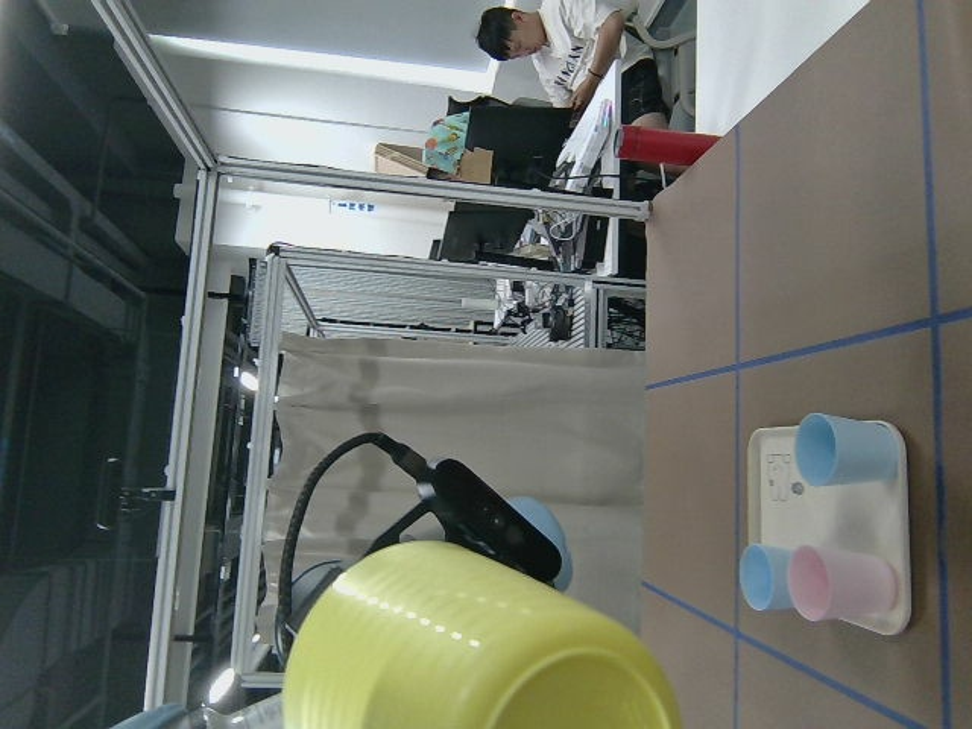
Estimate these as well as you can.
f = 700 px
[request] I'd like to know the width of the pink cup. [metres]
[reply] 0.066 m
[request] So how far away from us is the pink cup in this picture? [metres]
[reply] 0.696 m
